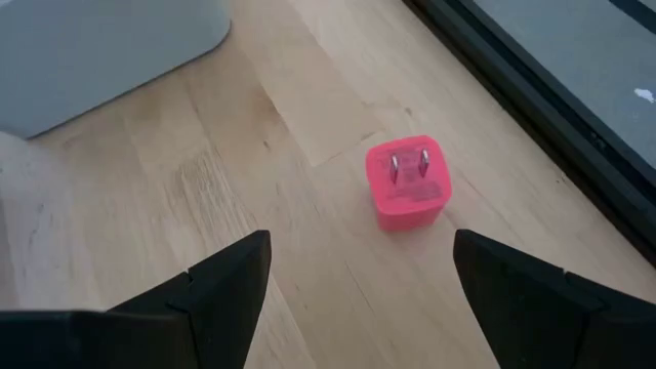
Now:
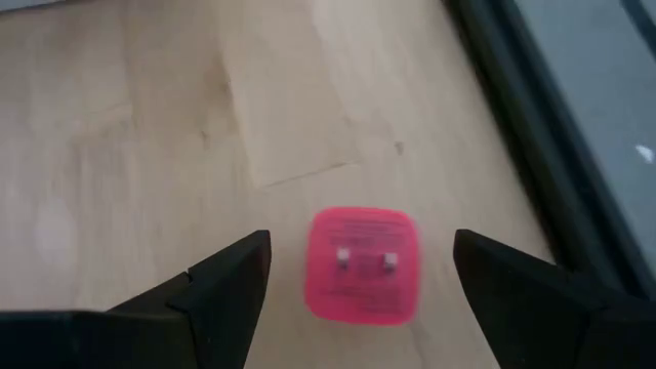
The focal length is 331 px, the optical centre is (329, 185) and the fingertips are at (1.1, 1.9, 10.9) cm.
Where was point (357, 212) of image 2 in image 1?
[393, 144]
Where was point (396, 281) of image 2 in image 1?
[432, 175]
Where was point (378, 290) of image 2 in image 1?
[421, 186]
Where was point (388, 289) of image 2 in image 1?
[428, 183]
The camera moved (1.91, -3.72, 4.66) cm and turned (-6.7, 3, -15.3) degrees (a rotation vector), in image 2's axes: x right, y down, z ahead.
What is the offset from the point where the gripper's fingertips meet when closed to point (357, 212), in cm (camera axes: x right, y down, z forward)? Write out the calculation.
Match in image 1: (393, 144)
Lens distortion: small
Without the rotation = (393, 144) rotated by (6.7, -3, 15.3) degrees = (390, 121)
Shift in y = 121 - 212 = -91 px
Pixels from centre = 121 - 185 = -64 px
Depth = (focal length * move down - pixels from centre * move ahead) / shift = (331 * (-3.72) - (-64) * 4.66) / (-91) = (-1231.32 - (-298.24)) / (-91) = -933.08 / (-91) = 10.3 cm
Right of the camera = (x - centre x) * depth / focal length = (357 - 329) * 10.3 / 331 = 0.9 cm
Down from the camera = (y - centre y) * depth / focal length = (212 - 185) * 10.3 / 331 = 0.8 cm
From the fingertips = (right, down, depth) - fingertips = (0.9, 0.8, 10.3) - (1.1, 1.9, 10.9) = (-0.2, -1.1, -0.6) cm
If I closed now, would that point be between the fingertips? maybe
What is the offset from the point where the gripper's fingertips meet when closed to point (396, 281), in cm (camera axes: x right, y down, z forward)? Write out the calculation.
Match in image 1: (432, 175)
Lens distortion: small
Without the rotation = (432, 175) rotated by (6.7, -3, 15.3) degrees = (418, 162)
Shift in y = 162 - 281 = -119 px
Pixels from centre = 162 - 185 = -23 px
Depth = (focal length * move down - pixels from centre * move ahead) / shift = (331 * (-3.72) - (-23) * 4.66) / (-119) = (-1231.32 - (-107.18)) / (-119) = -1124.14 / (-119) = 9.4 cm
Right of the camera = (x - centre x) * depth / focal length = (396 - 329) * 9.4 / 331 = 1.9 cm
Down from the camera = (y - centre y) * depth / focal length = (281 - 185) * 9.4 / 331 = 2.7 cm
From the fingertips = (right, down, depth) - fingertips = (1.9, 2.7, 9.4) - (1.1, 1.9, 10.9) = (0.8, 0.8, -1.5) cm
If I closed now, would that point be between the fingertips? yes
